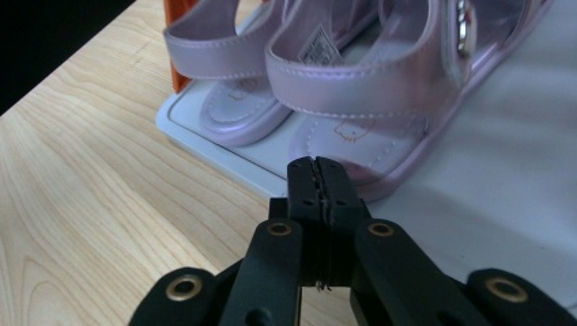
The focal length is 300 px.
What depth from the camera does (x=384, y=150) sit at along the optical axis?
4.90 inches

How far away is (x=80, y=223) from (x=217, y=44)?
0.156 m

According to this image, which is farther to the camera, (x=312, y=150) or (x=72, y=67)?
(x=72, y=67)

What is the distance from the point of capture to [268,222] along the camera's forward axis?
0.245 ft

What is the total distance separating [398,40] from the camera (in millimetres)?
154

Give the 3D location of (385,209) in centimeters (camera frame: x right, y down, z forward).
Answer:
(3.8, 1.8, 11.4)

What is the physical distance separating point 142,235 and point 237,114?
0.087 m

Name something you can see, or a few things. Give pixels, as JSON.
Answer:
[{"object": "small tag", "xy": [317, 45]}]

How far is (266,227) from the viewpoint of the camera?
73mm

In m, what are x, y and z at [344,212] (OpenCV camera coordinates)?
(0.015, 0.013, 0.077)

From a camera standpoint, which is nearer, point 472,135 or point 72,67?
point 472,135

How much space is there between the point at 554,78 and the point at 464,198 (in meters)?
0.065

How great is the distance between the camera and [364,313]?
6.7cm

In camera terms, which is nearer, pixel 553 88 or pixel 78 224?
pixel 553 88

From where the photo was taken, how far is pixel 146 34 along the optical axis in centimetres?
33.6

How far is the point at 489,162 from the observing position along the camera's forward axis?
10.9cm

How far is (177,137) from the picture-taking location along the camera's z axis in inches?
7.26

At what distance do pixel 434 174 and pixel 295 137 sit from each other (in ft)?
0.211
